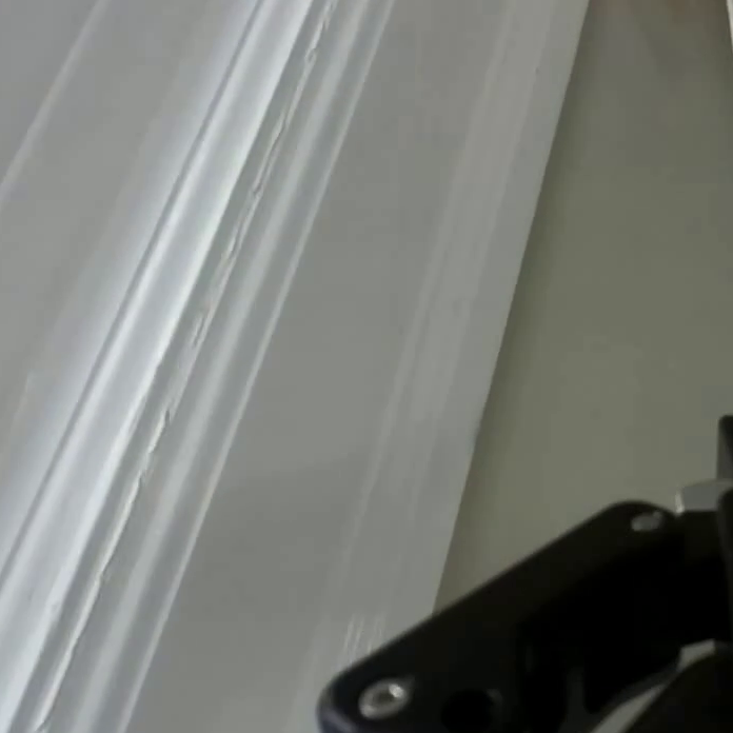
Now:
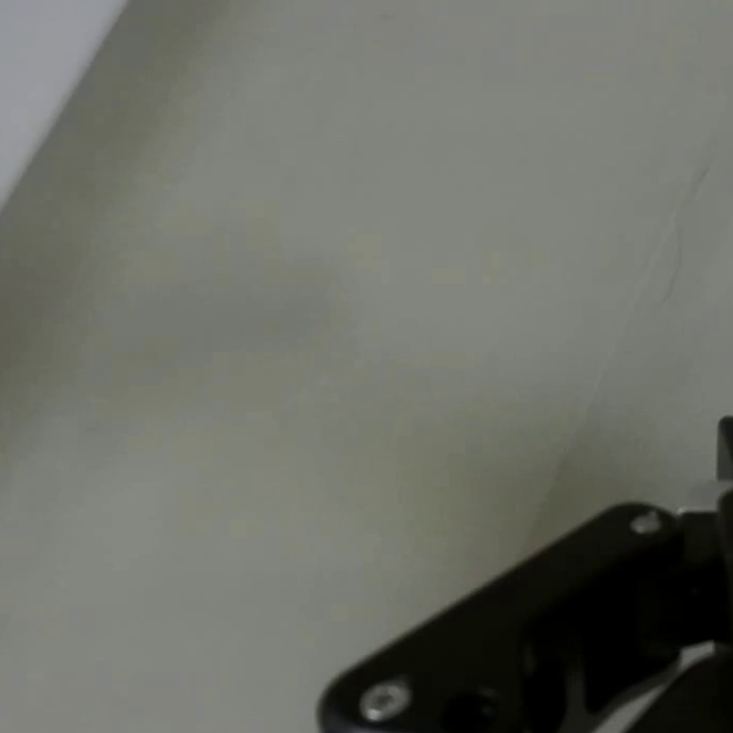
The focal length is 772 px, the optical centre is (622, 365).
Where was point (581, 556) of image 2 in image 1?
on the gripper
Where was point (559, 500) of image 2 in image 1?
out of view
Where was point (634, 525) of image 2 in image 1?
on the gripper
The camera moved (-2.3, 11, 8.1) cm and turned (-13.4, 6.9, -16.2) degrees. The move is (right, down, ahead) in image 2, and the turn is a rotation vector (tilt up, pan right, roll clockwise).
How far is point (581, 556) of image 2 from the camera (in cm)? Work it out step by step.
In image 1: it moves with the camera, so can't triangulate
Depth ~ 11.1 cm
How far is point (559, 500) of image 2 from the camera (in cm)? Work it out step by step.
In image 1: out of view, so can't triangulate
Depth ~ 44.5 cm
